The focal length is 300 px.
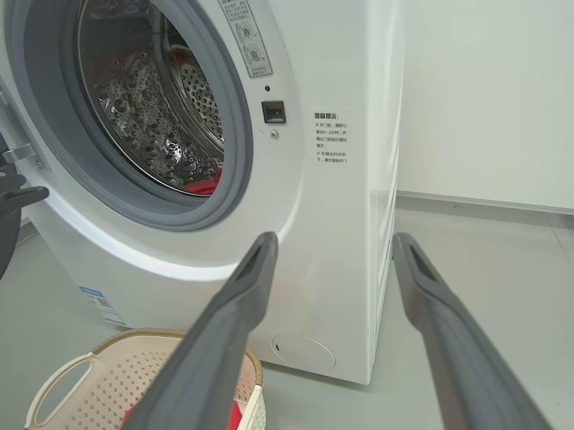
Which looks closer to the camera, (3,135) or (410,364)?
(3,135)

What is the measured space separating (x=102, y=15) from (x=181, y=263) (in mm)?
383

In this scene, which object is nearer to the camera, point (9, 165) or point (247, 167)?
point (247, 167)

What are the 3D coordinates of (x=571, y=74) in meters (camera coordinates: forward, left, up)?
(0.556, -0.604, 0.305)

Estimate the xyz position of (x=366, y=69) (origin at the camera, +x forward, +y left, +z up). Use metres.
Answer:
(0.228, -0.062, 0.113)

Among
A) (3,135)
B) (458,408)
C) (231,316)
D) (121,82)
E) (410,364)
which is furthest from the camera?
(121,82)

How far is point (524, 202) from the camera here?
727 millimetres

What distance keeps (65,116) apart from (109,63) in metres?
0.162

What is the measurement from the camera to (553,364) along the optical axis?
17.45 inches

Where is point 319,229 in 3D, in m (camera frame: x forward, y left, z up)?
(0.319, -0.036, -0.015)

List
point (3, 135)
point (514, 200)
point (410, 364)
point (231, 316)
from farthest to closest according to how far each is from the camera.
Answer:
point (514, 200)
point (410, 364)
point (3, 135)
point (231, 316)

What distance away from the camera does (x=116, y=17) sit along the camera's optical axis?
1.732 feet

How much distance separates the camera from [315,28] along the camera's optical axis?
0.226 meters

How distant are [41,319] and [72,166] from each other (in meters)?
0.538

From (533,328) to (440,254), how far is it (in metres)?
0.269

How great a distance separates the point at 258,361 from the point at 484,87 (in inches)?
29.26

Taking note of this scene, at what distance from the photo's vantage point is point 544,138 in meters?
0.635

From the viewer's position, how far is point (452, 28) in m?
0.614

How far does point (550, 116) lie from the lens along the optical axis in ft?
1.997

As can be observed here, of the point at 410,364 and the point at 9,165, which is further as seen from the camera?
the point at 410,364

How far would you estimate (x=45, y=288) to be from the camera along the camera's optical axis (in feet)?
2.825

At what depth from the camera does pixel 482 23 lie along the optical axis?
0.586 meters

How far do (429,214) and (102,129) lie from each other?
84.0cm
